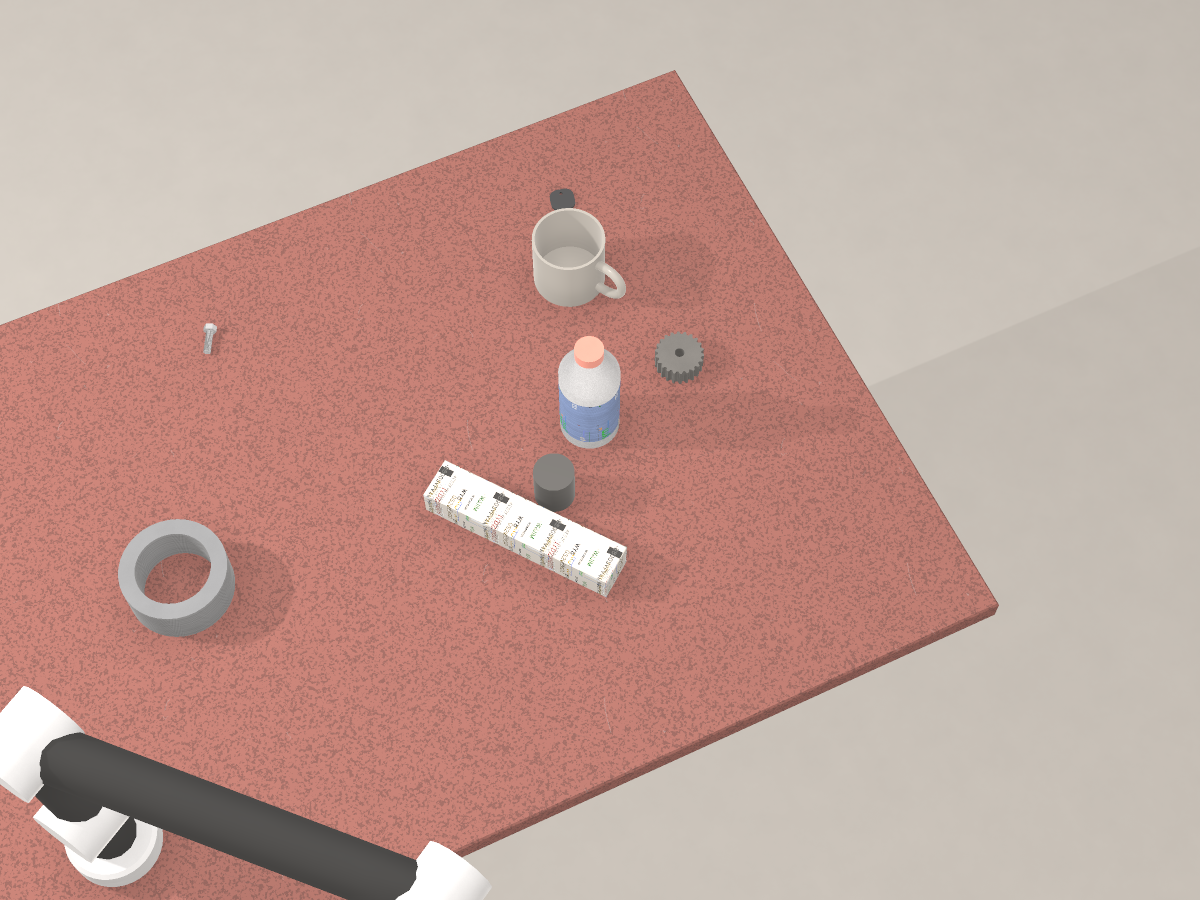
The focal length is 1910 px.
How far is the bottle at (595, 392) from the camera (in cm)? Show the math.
True size ≈ 6.1 cm
Edge pixels: (559, 392), (619, 392)
Apparent size = 619 − 559 = 60 px
Depth = focal length × true size / apparent size = 1910 × 6.1 / 60 = 194.2 cm
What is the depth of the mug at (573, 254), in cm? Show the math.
True size ≈ 10.5 cm
Edge pixels: (565, 208), (583, 303)
Apparent size = √((583 − 565)² + (303 − 208)²) = 97 px
Depth = focal length × true size / apparent size = 1910 × 10.5 / 97 = 206.8 cm
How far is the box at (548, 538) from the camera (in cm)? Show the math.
True size ≈ 21.7 cm
Edge pixels: (431, 482), (619, 573)
Apparent size = √((619 − 431)² + (573 − 482)²) = 209 px
Depth = focal length × true size / apparent size = 1910 × 21.7 / 209 = 198.3 cm
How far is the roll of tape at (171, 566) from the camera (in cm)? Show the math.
True size ≈ 11.8 cm
Edge pixels: (148, 527), (206, 627)
Apparent size = √((206 − 148)² + (627 − 527)²) = 116 px
Depth = focal length × true size / apparent size = 1910 × 11.8 / 116 = 194.3 cm
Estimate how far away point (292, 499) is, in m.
1.991
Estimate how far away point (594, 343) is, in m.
1.896
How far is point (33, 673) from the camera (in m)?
1.904
